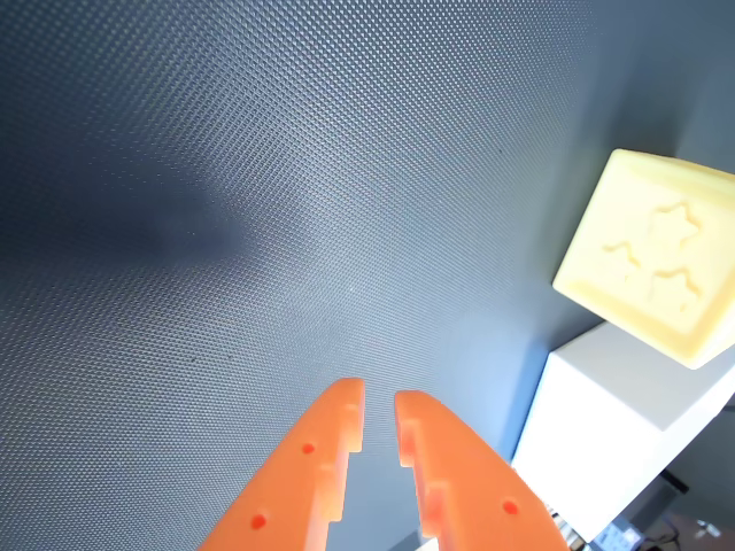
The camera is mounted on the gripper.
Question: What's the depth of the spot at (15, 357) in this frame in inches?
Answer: roughly 5.4 inches

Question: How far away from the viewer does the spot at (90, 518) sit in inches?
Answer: roughly 7.3 inches

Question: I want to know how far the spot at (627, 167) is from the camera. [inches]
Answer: roughly 9.9 inches

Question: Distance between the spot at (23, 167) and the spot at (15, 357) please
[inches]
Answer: roughly 2.7 inches

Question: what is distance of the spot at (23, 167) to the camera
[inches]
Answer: roughly 4.5 inches

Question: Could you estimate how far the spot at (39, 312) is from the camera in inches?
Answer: roughly 5.3 inches

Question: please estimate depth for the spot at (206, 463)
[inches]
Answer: roughly 8.2 inches

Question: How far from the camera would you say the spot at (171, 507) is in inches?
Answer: roughly 8.3 inches

